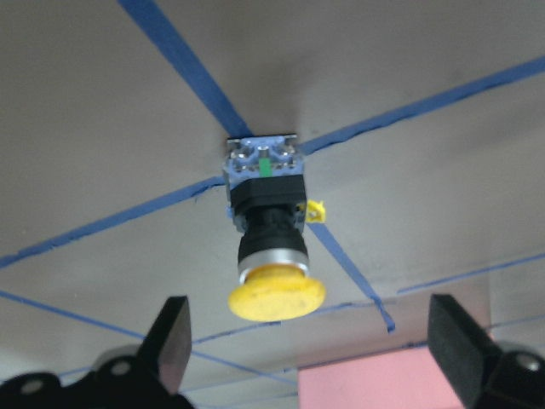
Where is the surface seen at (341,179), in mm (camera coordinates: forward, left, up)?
(246, -38, 15)

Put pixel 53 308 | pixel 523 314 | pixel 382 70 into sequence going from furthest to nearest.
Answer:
pixel 523 314
pixel 53 308
pixel 382 70

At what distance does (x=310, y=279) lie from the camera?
0.567 feet

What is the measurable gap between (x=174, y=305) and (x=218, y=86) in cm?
10.0

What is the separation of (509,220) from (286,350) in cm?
33.4

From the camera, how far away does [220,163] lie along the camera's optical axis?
0.223m

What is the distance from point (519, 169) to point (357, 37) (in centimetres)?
15.8

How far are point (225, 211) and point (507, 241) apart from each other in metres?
0.243

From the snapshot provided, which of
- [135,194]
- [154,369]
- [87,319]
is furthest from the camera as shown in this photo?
[87,319]

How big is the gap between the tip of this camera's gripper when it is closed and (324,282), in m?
0.213

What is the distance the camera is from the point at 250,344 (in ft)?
1.622

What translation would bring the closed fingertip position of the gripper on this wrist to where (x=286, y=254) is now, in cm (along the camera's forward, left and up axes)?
(1.2, 0.8, 1.7)

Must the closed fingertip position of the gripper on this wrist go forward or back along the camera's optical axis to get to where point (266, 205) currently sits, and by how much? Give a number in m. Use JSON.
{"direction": "forward", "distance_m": 0.026}

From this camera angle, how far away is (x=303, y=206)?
0.638 feet

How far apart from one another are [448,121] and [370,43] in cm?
7.2

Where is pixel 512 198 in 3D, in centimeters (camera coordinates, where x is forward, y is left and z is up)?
(28.2, -16.5, 0.4)

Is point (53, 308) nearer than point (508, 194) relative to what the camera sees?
No

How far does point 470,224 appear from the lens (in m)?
0.307

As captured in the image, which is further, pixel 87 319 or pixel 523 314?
pixel 523 314

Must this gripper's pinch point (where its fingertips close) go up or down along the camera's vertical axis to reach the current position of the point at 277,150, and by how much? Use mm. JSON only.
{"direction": "up", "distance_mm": 65}

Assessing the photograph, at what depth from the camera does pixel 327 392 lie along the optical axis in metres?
0.609

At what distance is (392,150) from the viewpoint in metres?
0.228

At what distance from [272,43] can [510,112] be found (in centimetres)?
13.6

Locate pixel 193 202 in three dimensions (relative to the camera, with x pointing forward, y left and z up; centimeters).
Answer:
(25.0, 5.4, 0.0)

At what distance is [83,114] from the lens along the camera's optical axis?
0.186 m

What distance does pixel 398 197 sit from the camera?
26.8 centimetres
